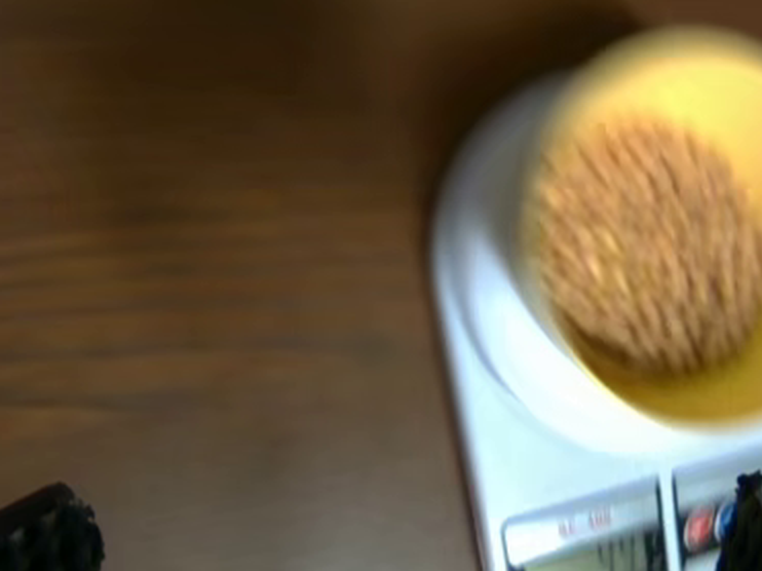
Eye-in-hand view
Along the gripper's pointing direction, how far is the fingertip plane from the white rounded-rectangular digital scale at column 602, row 483?
1) 0.46 metres
2) 0.13 metres
3) 0.25 metres
4) 0.87 metres
-> 2)
Quick sanity check: is the yellow scoop at column 699, row 79 closer than 0.09 metres to the end effector tips?
1) Yes
2) No
-> 2)
Camera view: the white rounded-rectangular digital scale at column 602, row 483 left or right of the gripper?
1) left
2) right
-> 2)
